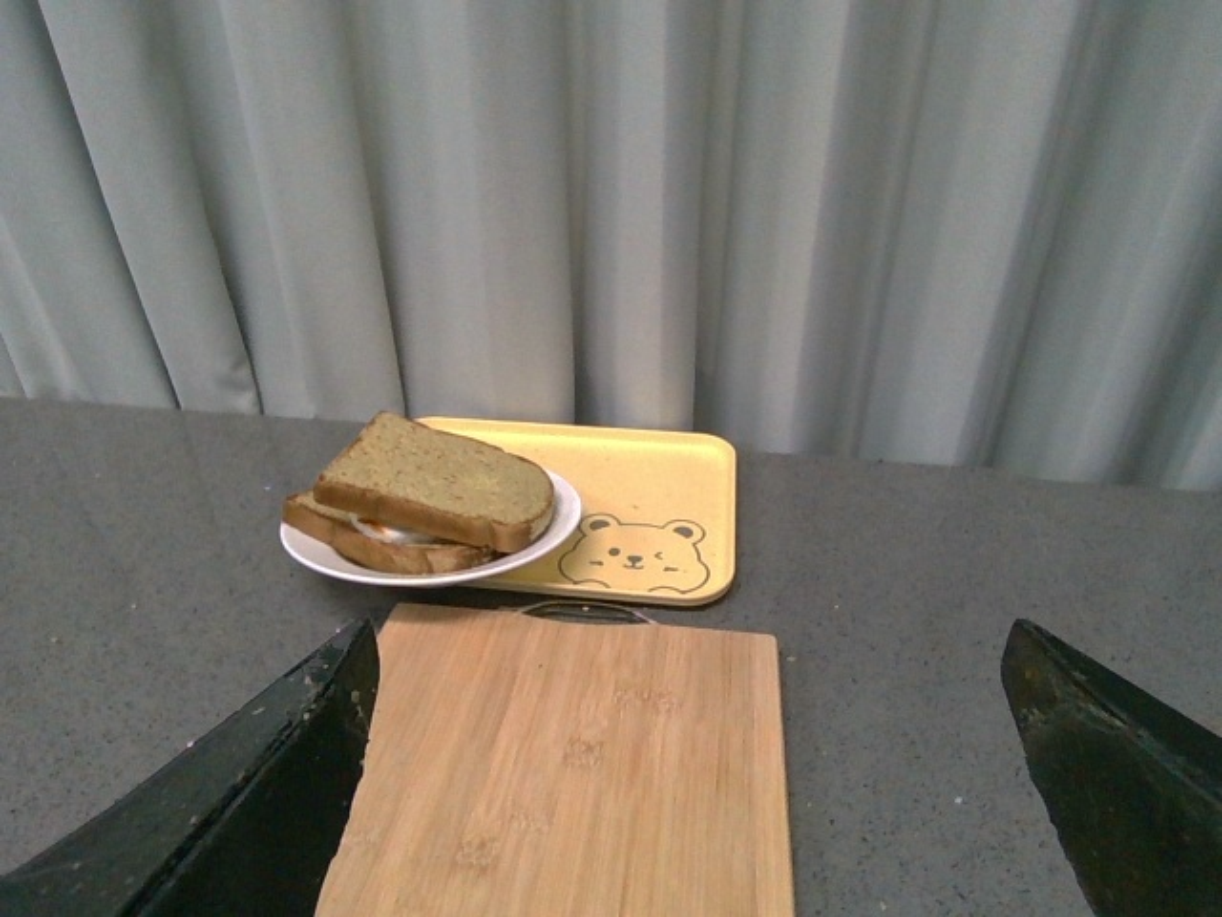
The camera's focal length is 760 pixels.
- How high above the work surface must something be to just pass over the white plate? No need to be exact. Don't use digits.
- five centimetres
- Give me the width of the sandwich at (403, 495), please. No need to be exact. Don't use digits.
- fourteen centimetres
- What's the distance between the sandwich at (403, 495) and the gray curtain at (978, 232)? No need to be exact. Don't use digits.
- forty-eight centimetres
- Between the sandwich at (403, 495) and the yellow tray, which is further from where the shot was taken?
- the yellow tray
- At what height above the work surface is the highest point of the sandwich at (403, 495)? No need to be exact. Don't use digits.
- nine centimetres
